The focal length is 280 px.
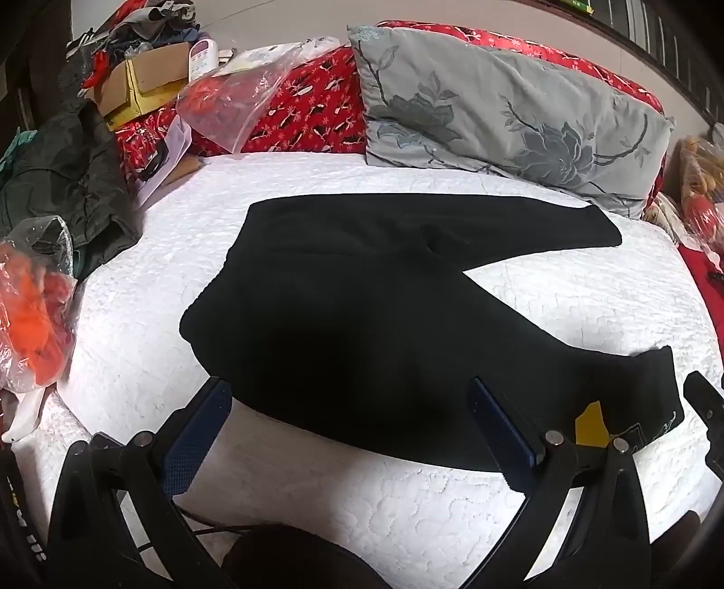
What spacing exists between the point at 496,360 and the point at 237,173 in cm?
55.5

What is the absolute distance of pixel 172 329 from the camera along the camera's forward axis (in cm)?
24.1

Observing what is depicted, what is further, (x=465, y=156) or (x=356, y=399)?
(x=465, y=156)

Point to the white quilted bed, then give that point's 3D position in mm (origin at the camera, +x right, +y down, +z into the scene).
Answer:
(135, 353), at (-228, 59, 224)

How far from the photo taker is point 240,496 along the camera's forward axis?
15.3cm

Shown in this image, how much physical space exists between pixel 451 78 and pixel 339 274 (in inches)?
14.35

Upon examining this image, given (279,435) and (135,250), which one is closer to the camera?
(279,435)

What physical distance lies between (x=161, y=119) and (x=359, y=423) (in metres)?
0.941

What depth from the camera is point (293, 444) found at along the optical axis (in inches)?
6.94

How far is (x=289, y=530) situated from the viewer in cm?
13.9

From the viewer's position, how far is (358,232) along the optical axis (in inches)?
12.00

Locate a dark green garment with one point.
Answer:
(67, 176)

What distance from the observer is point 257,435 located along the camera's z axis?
0.589 feet

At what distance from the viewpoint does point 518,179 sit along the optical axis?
424 mm

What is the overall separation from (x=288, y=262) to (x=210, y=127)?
545mm

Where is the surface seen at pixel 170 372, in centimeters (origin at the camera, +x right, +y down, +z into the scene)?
(-16.7, 7.0, 21.1)

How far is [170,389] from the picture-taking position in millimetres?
200

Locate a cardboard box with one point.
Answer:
(145, 77)

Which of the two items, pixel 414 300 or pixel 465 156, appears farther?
pixel 465 156

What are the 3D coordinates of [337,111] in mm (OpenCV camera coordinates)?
(-30, -396, 496)
